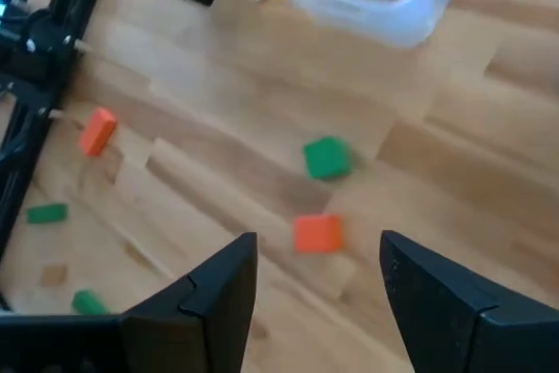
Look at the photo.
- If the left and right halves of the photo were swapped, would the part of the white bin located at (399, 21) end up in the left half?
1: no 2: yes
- 2
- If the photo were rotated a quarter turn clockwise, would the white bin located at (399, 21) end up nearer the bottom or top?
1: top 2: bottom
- 2
